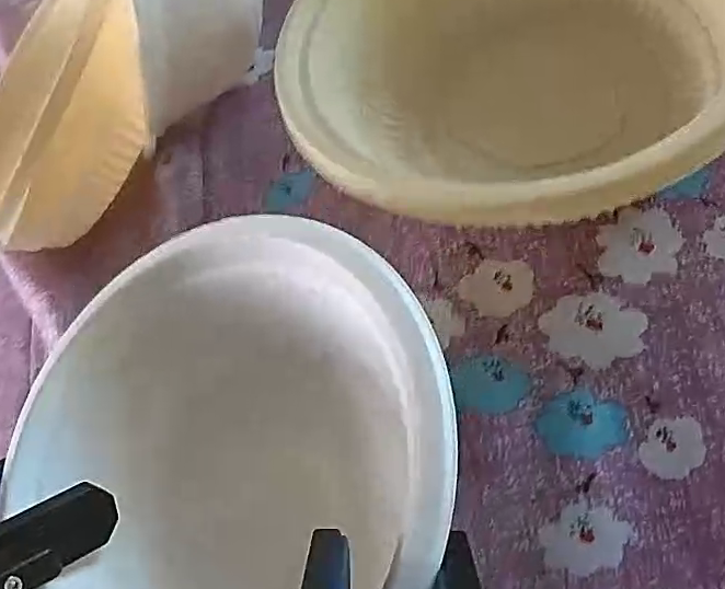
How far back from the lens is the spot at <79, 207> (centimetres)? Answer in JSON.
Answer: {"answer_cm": 23.1}
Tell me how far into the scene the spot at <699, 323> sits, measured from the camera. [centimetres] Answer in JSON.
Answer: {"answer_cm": 16.2}
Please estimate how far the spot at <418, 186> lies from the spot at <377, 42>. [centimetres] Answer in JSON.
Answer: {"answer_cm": 8.7}
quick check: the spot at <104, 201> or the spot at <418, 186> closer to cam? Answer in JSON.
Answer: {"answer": "spot at <418, 186>"}
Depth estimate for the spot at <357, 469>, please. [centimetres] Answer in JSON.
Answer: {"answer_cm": 15.2}
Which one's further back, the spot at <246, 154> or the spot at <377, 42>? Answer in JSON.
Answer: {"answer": "spot at <246, 154>"}
